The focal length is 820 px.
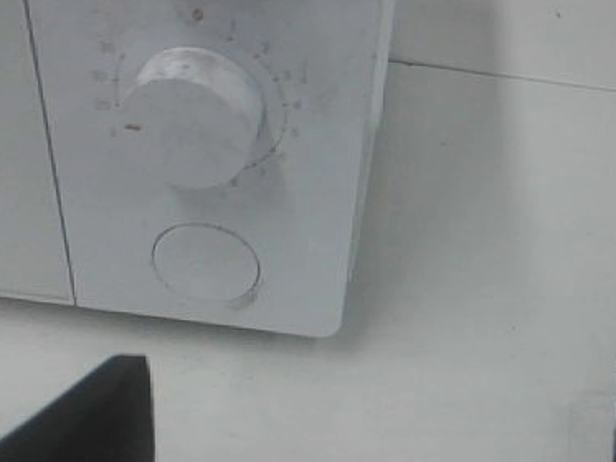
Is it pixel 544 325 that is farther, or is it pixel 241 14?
pixel 544 325

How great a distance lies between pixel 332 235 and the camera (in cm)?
26.5

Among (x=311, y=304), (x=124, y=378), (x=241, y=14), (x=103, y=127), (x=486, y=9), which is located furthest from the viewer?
(x=486, y=9)

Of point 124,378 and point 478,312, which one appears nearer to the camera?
point 124,378

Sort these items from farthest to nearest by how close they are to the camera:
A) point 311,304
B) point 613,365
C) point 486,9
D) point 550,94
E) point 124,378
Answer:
point 486,9 → point 550,94 → point 613,365 → point 311,304 → point 124,378

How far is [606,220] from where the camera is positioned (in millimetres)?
388

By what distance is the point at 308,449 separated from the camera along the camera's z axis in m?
0.279

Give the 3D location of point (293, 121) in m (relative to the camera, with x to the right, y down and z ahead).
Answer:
(-0.004, -0.032, 0.239)

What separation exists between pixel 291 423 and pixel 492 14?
1.230ft

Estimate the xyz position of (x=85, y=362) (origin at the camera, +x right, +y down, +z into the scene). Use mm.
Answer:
(-78, 46, 303)

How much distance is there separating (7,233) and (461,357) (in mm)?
167

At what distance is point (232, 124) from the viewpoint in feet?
0.731

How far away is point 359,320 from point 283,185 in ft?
0.303

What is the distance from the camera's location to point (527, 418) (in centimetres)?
29.3

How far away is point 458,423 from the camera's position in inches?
11.42

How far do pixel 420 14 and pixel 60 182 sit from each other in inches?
13.75

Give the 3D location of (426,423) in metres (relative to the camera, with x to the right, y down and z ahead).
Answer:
(0.042, 0.067, 0.290)

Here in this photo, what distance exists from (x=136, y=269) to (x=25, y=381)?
2.14 inches

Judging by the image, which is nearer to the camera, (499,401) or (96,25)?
(96,25)

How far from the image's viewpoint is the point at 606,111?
470 mm

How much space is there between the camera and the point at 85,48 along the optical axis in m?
0.235

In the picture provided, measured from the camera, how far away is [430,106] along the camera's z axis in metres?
0.461

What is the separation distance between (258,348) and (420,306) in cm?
6.9
